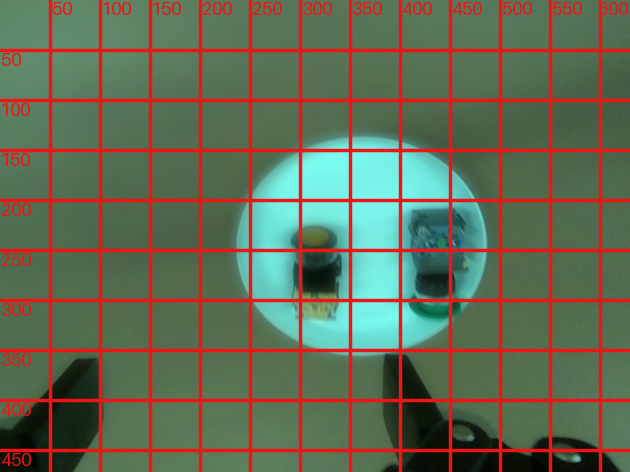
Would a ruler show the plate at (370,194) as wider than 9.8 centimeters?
yes
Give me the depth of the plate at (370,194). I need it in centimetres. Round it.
35
